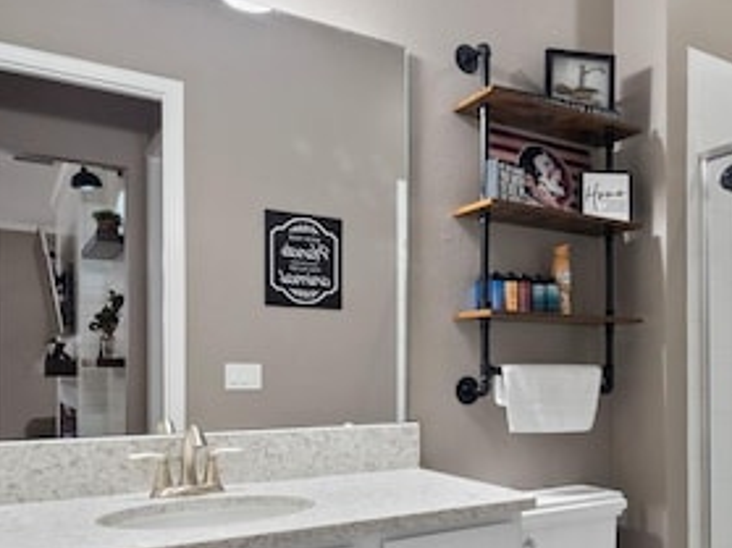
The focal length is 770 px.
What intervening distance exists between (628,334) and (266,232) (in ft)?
3.89

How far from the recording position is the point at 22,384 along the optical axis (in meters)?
1.71

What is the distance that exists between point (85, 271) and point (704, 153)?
1772 mm

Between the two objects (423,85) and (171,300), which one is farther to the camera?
(423,85)

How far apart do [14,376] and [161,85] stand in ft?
2.35

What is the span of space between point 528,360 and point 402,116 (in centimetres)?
80

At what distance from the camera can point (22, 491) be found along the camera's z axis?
1656 mm

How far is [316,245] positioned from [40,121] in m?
0.63

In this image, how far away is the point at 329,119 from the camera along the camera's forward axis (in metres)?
2.07

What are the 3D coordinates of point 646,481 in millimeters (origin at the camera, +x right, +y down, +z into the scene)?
(876, 646, 2218)

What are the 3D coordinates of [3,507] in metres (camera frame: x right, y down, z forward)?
(-0.70, 0.47, 1.61)

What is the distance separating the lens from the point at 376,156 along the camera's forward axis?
2113mm

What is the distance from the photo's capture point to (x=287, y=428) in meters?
1.92

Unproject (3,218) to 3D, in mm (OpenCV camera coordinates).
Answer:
(-716, -97, 1743)

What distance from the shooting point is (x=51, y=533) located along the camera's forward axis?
52.6 inches

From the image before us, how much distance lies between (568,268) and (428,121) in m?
0.58

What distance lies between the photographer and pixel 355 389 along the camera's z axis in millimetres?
2009

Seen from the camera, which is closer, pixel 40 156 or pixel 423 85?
pixel 40 156

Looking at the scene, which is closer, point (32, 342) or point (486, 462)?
point (32, 342)

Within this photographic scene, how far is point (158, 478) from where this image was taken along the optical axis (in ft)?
5.52

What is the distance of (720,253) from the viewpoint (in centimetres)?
228
